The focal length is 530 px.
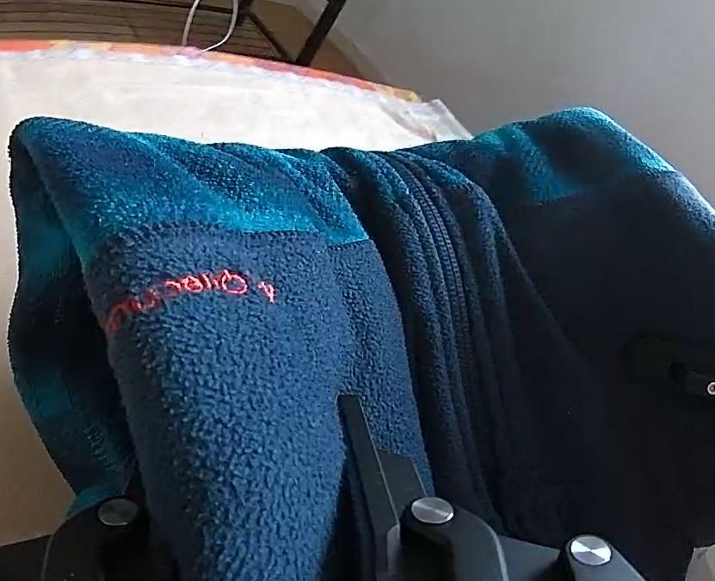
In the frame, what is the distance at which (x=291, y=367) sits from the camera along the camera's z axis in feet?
0.305

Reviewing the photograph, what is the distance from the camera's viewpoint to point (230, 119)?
1.302 feet

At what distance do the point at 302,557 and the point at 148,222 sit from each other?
0.207ft

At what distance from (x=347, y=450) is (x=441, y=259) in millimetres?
95

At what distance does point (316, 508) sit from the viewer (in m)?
0.080

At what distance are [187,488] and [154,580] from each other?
0.60 inches

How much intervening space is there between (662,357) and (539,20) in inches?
45.47

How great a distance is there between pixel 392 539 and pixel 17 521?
17.2cm

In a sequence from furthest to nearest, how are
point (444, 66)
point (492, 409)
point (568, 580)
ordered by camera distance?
point (444, 66)
point (492, 409)
point (568, 580)

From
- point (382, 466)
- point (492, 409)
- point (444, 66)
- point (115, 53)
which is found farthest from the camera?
point (444, 66)

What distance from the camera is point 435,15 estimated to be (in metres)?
1.259

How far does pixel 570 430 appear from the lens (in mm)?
176

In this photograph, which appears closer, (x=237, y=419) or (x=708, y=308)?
(x=237, y=419)

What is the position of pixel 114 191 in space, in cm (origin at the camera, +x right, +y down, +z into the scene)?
(-4.6, -1.9, 9.2)

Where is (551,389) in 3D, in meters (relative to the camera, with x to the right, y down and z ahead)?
(0.071, 0.036, 0.182)

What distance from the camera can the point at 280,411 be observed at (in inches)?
3.34

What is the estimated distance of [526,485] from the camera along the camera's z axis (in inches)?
6.72

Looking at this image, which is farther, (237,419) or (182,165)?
(182,165)

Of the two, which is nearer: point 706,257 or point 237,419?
point 237,419

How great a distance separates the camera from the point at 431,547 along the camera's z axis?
0.245ft

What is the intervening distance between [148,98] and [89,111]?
0.174 ft

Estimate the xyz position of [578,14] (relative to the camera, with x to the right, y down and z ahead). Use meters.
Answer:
(0.527, -0.610, 1.013)

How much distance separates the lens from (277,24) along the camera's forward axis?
1321mm
